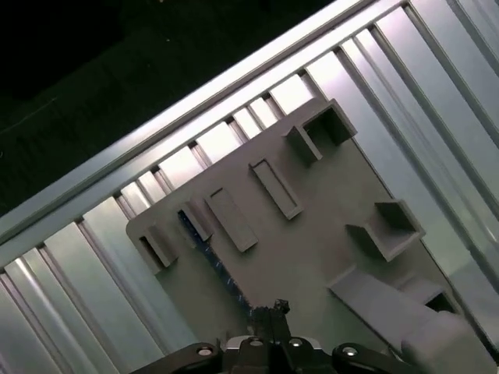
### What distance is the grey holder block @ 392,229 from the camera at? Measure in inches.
10.3 inches

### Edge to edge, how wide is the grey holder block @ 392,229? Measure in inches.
1.9 inches

